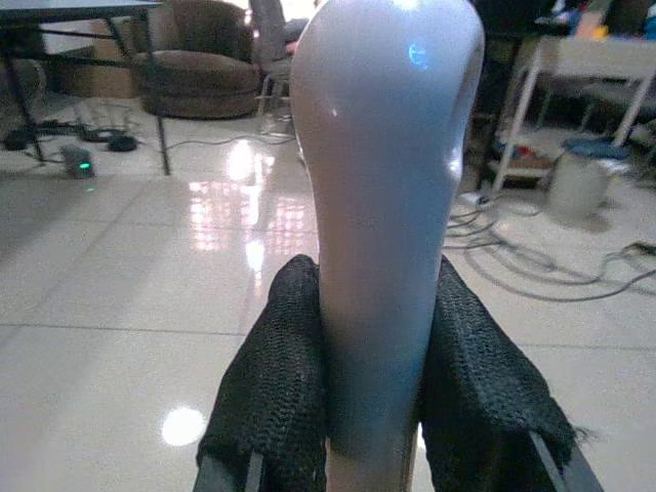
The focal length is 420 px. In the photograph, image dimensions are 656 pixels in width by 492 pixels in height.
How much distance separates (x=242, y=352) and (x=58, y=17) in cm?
124.3

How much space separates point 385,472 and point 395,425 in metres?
0.015

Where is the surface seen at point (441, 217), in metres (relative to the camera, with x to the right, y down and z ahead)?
(0.016, -0.004, 0.061)

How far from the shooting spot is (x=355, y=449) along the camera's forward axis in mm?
77

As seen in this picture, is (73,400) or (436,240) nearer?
(436,240)

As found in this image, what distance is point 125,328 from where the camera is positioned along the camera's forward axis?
101.1 cm

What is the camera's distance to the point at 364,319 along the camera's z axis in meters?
0.064

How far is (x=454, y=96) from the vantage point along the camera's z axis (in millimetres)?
62

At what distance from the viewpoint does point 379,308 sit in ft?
0.207

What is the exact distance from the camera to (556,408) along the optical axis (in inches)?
2.70

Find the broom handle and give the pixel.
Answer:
[384,185]

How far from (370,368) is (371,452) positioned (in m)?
0.022

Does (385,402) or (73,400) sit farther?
(73,400)

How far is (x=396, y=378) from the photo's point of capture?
0.228ft

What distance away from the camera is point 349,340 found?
67 mm

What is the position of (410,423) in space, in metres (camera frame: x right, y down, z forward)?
(0.015, 0.033, 0.078)
